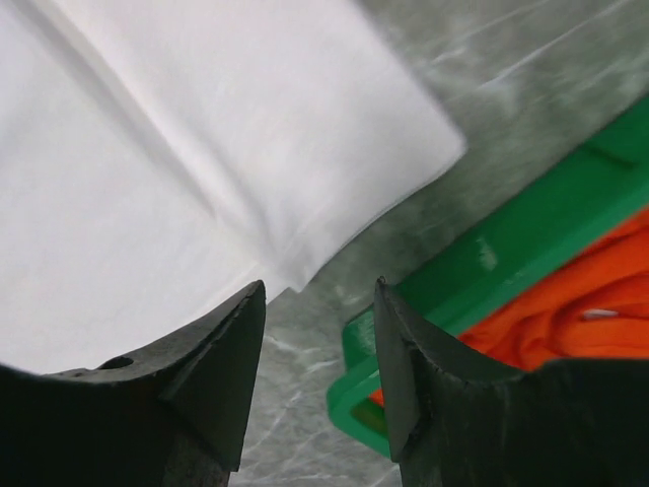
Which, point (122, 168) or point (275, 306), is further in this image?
point (275, 306)

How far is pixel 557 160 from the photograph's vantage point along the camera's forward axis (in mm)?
213

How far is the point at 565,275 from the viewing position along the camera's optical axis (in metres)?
0.213

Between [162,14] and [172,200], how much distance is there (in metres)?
0.082

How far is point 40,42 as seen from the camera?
0.520ft

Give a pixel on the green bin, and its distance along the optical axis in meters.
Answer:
(527, 244), 0.181 meters

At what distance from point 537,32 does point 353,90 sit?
0.088m

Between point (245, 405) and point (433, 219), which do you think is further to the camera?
point (433, 219)

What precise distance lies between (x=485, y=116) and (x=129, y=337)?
0.767ft

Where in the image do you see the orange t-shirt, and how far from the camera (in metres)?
[569,303], 0.222 metres

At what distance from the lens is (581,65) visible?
190mm

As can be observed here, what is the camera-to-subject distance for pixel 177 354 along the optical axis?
0.081 meters

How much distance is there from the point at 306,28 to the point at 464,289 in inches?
5.29

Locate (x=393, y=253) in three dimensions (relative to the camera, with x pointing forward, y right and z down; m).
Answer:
(0.230, 0.035, 0.007)

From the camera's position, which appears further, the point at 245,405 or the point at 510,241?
the point at 510,241

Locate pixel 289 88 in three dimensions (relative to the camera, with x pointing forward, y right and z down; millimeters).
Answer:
(179, -19, -69)

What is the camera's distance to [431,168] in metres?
0.199

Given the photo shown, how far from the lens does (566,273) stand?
0.213 m

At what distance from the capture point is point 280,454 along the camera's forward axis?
31.0 centimetres
